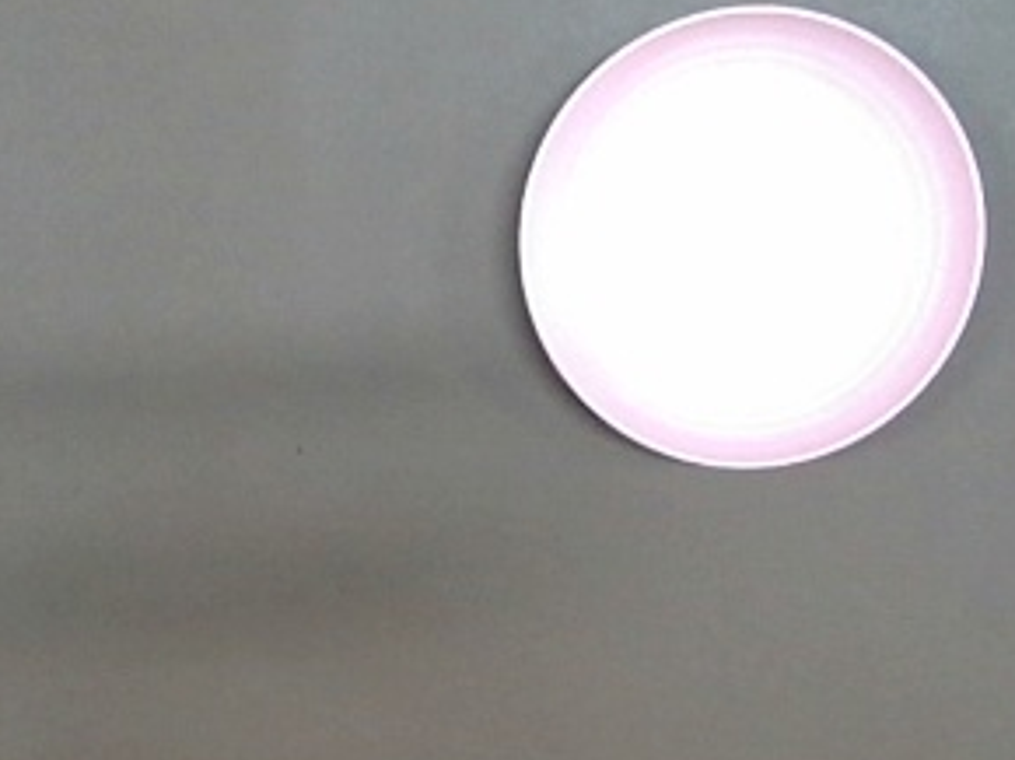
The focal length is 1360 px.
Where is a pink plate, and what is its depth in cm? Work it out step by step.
Location: (754, 197)
Edges: (587, 401), (916, 72)
Apparent size = sqrt((916 - 587)^2 + (401 - 72)^2) = 465 px
Real size ≈ 19.5 cm
Depth = focal length * real size / apparent size = 1360 * 19.5 / 465 = 57.0 cm
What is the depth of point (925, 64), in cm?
58.1
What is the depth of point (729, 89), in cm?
57.8
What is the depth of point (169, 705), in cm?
65.8
